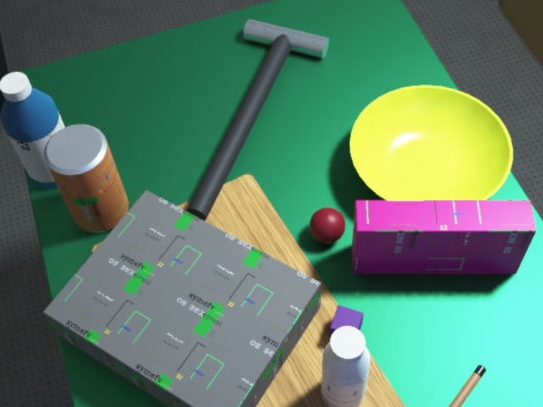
need distance the ball at (327, 225) to the hammer at (252, 104)
~20.2 centimeters
Let me check the distance from the box at (186, 313) to the bowl at (431, 146).
~36.5 centimeters
Need depth of the ball at (327, 225) from the camera.
~83.5 centimeters
Looking at this photo, what's the depth of the box at (186, 313)?
~76.3 centimeters
How far is the surface at (45, 7) to the surface at (123, 143)?
~152.5 centimeters
Give me the range from the camera to the hammer at (252, 104).
~94.8 centimeters
Measure the surface at (24, 86) to the surface at (452, 271), straight line.
~49.3 centimeters
Estimate the distance between the camera and the bowl at (431, 146).
~92.7 centimeters
